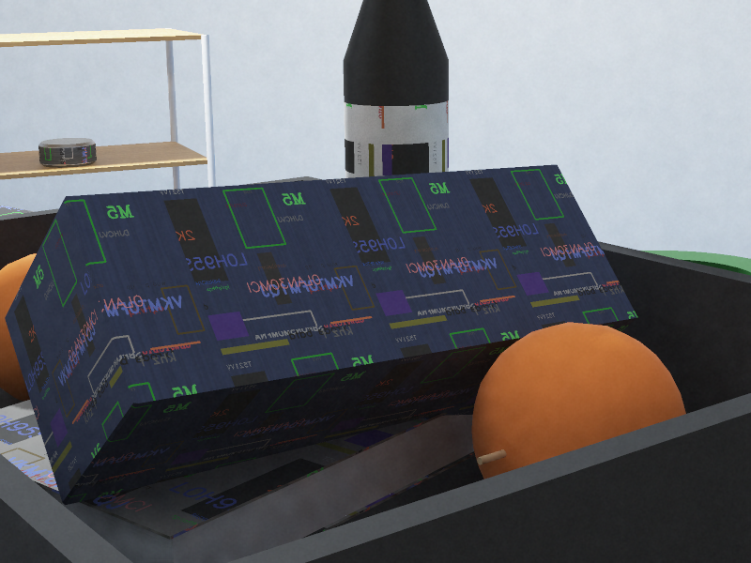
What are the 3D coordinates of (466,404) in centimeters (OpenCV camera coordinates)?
(3.4, 4.7, 48.1)

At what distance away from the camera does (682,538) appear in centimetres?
32.9

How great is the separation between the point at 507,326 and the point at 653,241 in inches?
129.43

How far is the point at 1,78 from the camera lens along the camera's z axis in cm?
437.4

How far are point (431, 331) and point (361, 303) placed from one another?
0.026 meters

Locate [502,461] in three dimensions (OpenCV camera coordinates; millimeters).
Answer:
(41, 58, 407)

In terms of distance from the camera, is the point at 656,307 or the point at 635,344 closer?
the point at 635,344

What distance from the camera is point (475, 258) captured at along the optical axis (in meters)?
0.444

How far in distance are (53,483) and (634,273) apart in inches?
9.53

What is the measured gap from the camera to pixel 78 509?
411 mm

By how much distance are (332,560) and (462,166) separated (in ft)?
11.728

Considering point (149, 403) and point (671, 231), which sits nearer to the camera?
point (149, 403)

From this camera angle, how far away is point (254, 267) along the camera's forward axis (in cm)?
39.5

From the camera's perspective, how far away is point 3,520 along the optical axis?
0.290m

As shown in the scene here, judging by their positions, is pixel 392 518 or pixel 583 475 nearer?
pixel 392 518

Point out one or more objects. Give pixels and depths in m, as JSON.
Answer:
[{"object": "box", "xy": [288, 312], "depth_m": 0.392}]

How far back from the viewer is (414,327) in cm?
41.3

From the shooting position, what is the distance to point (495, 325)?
431 mm
